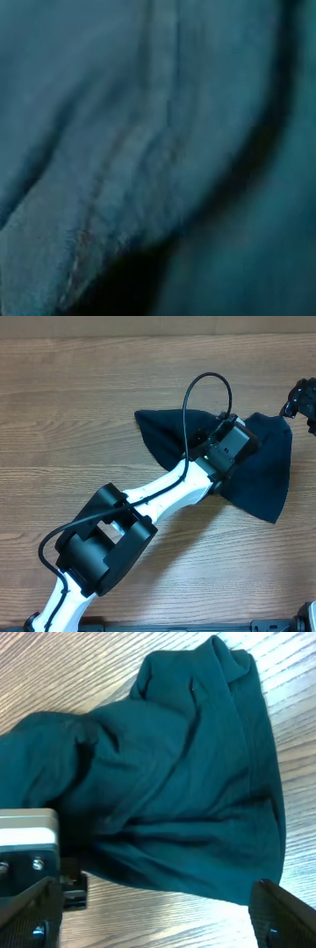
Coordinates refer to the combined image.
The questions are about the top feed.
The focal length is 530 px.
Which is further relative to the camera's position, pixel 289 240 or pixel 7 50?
pixel 7 50

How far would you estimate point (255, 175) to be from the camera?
5.08 inches

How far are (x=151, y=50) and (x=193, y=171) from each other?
32 millimetres

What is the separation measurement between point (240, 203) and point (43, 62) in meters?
0.064

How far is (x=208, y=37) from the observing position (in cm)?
13.4

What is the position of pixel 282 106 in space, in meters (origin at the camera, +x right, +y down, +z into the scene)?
(0.027, -0.012, 0.130)

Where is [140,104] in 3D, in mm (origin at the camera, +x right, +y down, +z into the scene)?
(-5, -14, 136)

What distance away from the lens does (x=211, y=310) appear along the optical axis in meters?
0.130

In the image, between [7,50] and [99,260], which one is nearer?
[99,260]

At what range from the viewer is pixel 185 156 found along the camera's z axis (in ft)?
0.431

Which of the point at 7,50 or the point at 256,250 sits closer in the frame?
the point at 256,250

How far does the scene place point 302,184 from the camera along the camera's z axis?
0.416ft

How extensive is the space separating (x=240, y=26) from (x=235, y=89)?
0.050ft

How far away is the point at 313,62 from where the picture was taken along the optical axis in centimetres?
13.0

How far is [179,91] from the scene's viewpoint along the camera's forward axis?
134 millimetres

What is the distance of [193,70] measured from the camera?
0.441 feet

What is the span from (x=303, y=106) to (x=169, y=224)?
0.133 feet
